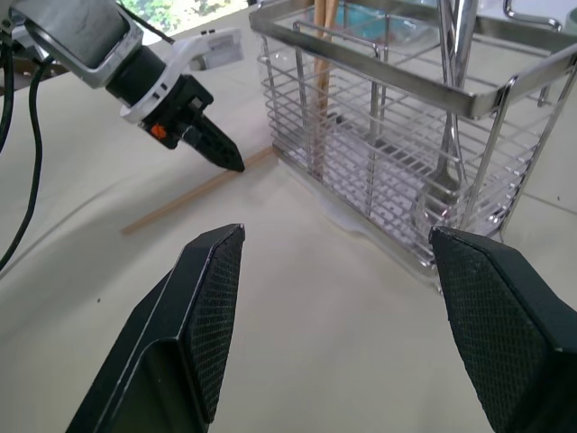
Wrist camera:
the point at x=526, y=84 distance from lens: 158 mm.
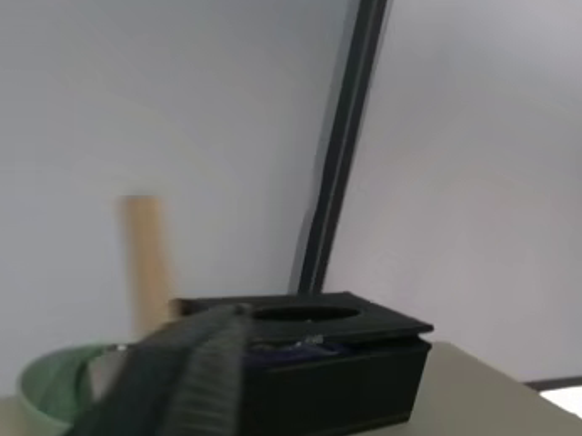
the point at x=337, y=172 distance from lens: 933 mm.
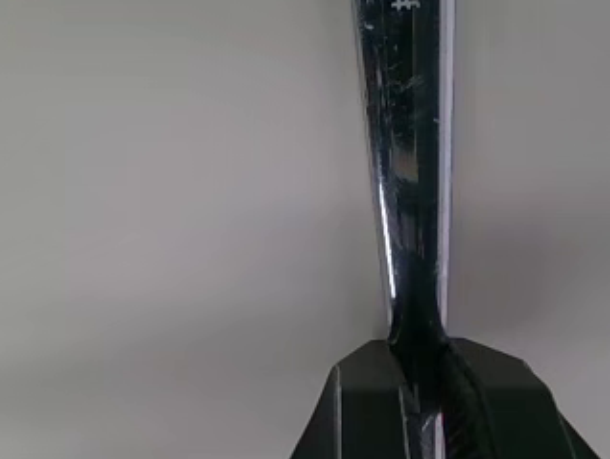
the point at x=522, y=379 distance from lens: 76 mm.
